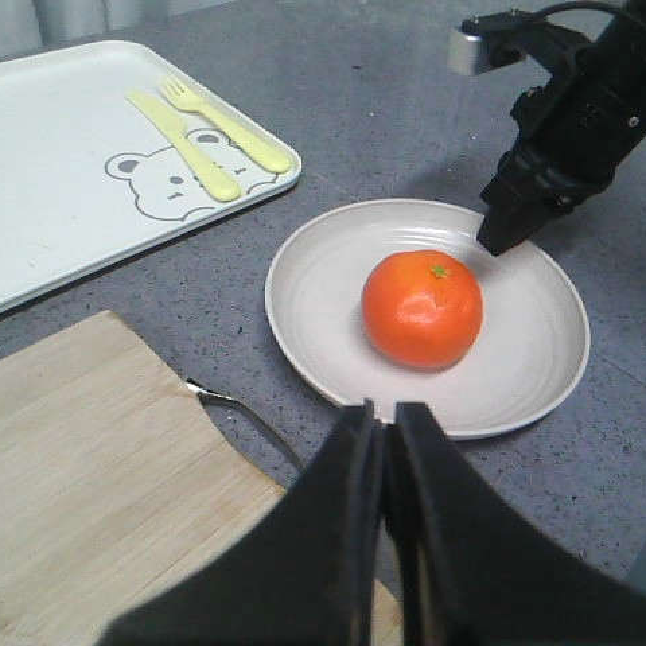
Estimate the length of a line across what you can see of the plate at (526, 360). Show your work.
Actual size ≈ 19.7 cm
Opposite edges: (268, 276), (589, 355)
Size in the image = √((589 − 268)² + (355 − 276)²) = 331 px
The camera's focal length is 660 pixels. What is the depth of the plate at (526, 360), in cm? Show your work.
Distance from the camera = focal length × actual size ÷ size in the image = 660 × 19.7 ÷ 331 = 39.3 cm
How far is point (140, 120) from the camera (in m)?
0.543
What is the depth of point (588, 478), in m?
0.358
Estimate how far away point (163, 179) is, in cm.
49.0
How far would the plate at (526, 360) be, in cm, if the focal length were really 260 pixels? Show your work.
Distance from the camera = focal length × actual size ÷ size in the image = 260 × 19.7 ÷ 331 = 15.5 cm
